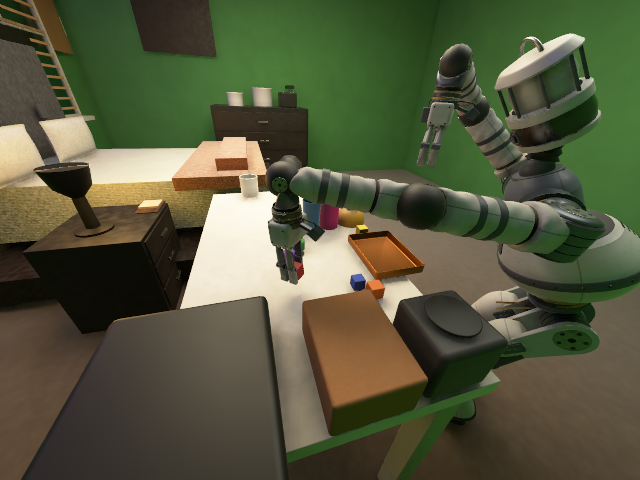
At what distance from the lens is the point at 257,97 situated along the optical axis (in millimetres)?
3251

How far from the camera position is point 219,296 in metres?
0.590

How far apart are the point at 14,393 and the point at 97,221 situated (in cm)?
82.3

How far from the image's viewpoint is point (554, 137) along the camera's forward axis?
0.520 m

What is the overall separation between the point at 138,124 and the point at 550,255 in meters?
4.470

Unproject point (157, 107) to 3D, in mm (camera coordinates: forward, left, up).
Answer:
(3279, 2267, 1848)

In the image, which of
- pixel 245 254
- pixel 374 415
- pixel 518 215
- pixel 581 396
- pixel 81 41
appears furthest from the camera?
pixel 81 41

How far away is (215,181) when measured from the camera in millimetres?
1458

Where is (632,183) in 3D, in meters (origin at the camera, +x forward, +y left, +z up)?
(1.944, -2.584, 0.467)

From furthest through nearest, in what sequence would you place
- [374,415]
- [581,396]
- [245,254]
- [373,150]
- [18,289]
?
[373,150]
[18,289]
[581,396]
[245,254]
[374,415]

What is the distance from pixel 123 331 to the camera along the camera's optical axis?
1.323ft

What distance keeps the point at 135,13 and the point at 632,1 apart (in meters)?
4.773

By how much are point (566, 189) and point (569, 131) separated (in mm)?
126

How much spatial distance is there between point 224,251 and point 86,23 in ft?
13.166

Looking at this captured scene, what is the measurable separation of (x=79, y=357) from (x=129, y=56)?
3.591 m

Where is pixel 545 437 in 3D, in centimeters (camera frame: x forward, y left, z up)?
(98.2, -94.2, -82.5)

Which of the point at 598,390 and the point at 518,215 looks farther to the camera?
the point at 598,390

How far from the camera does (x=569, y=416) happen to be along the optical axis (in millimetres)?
1052

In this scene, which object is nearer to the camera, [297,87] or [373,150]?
[297,87]

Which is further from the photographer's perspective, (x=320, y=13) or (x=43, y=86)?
(x=320, y=13)

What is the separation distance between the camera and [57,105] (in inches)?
84.03

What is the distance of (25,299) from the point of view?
141.1cm

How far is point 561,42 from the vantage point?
455mm
